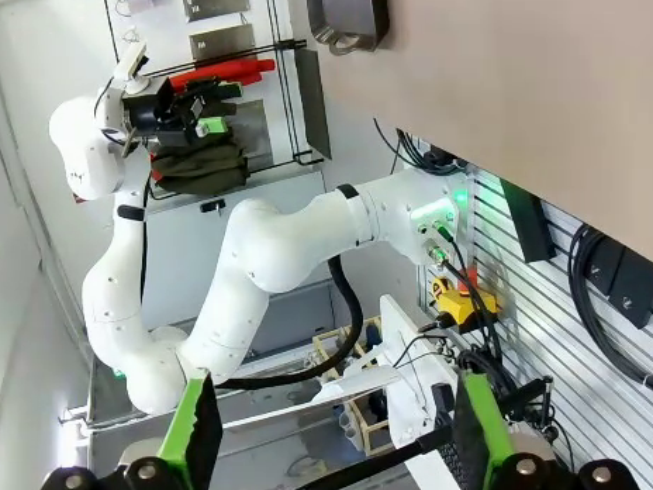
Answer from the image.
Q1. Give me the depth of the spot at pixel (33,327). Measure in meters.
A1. 2.97 metres, roughly.

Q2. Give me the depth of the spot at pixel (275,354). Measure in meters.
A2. 5.08 metres, roughly.

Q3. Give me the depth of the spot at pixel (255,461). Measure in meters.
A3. 3.52 metres, roughly.

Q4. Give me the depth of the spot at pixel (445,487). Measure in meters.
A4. 1.05 metres, roughly.

